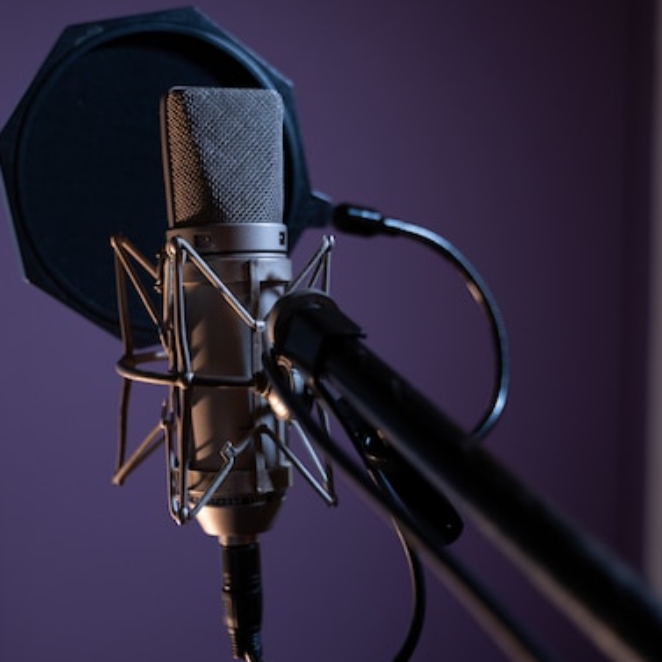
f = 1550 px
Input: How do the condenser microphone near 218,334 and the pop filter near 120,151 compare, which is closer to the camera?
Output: condenser microphone
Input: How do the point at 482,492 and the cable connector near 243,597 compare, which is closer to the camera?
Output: point at 482,492
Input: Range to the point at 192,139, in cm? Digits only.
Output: 70.3
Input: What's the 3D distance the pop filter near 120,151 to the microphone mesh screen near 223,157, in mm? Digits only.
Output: 100
